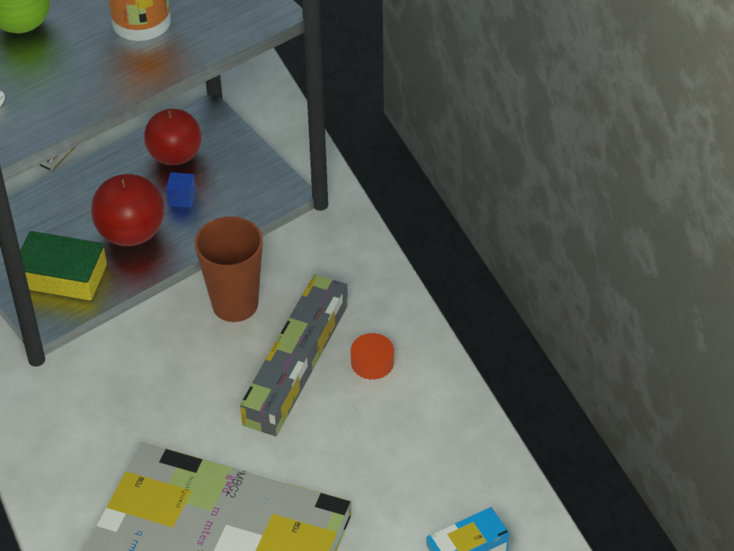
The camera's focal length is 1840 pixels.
Query: For this image, determine the depth of the cup located at column 231, row 265.
Result: ~1.99 metres
Query: Tell me the distance between the camera and the spot at pixel column 686, row 535.
Result: ~2.54 metres
Query: Could you estimate how far the sponge located at column 63, row 265 is from the camera?
Result: ~2.06 metres
Query: As seen in the photo, which lies farther from the camera: the spot at pixel column 502, row 76 or the spot at pixel column 170, row 429?
Result: The spot at pixel column 502, row 76
Query: What's the z-distance of the block located at column 180, row 190 from the camera?
Result: ~2.15 metres
Query: How much depth separates the spot at pixel column 321, row 120 from the spot at pixel column 352, row 53?
Result: ~1.21 metres
Query: what depth is the box located at column 293, row 355 at
Result: ~1.99 metres
